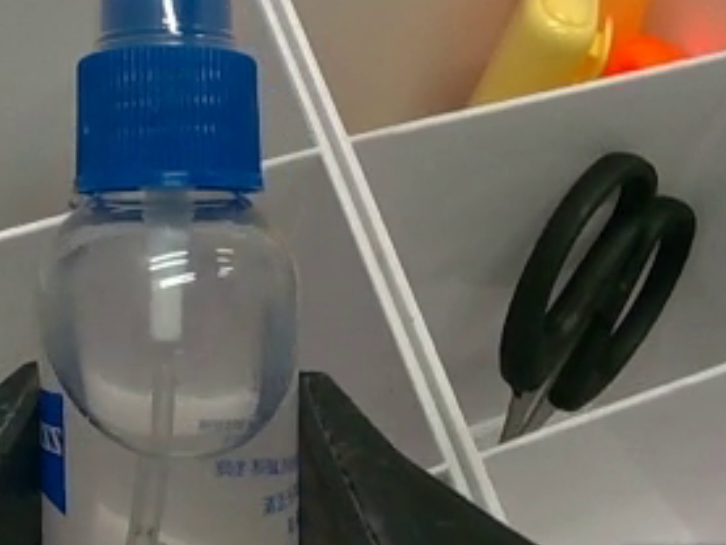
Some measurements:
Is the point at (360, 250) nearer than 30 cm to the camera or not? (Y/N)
Y.

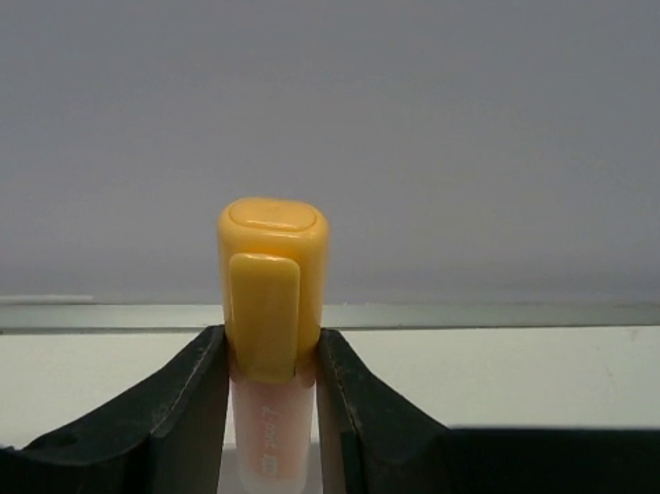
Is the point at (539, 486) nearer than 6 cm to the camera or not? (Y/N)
Y.

